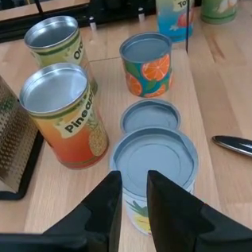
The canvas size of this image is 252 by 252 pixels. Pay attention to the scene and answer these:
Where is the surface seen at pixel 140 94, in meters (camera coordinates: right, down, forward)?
(0.018, -0.042, 0.347)

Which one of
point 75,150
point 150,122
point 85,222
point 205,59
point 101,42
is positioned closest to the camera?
point 85,222

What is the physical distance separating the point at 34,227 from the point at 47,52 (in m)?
0.192

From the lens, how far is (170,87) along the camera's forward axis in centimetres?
35.6

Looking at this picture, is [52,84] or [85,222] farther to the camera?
[52,84]

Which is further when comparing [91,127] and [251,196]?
[251,196]

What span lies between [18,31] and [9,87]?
341 mm

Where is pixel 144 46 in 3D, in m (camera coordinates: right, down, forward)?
(0.023, -0.100, 0.331)

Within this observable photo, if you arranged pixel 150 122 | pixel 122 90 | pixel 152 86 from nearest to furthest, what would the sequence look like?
pixel 150 122 < pixel 152 86 < pixel 122 90

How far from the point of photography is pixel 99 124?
0.881ft

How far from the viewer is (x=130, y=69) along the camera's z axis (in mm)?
323

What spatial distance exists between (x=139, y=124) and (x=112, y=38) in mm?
312

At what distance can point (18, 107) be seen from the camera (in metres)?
0.349

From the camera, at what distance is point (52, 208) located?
0.267 metres

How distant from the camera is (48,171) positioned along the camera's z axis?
298mm

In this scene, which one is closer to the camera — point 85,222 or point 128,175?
point 85,222

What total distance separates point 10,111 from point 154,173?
0.925 ft

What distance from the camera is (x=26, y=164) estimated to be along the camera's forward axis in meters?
0.356

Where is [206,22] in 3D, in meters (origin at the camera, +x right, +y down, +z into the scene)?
(0.156, -0.204, 0.521)

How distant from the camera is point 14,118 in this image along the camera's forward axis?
0.340m

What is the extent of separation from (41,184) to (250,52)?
1.283 ft

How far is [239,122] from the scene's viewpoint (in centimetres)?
35.9

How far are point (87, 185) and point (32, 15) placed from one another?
526mm
